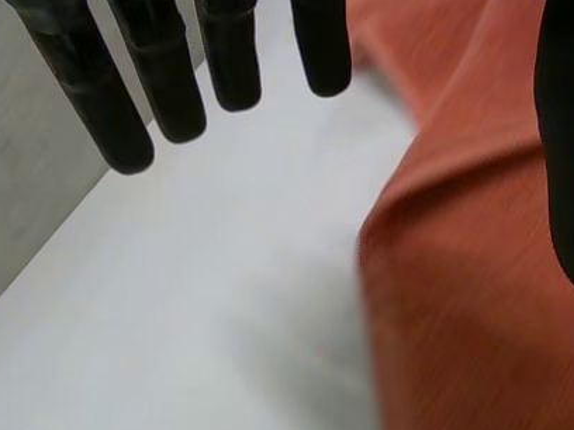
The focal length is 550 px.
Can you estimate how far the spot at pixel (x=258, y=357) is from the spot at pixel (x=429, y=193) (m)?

Roughly 0.151 m in a straight line.

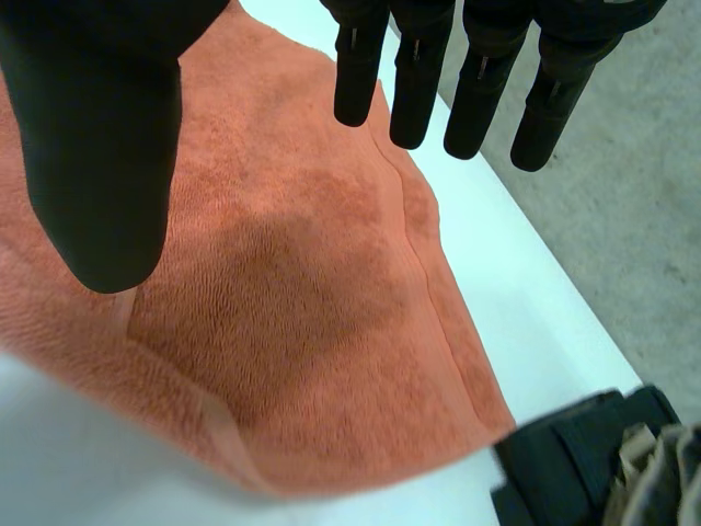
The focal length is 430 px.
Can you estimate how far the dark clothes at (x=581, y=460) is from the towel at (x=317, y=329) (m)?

Roughly 0.191 m in a straight line.

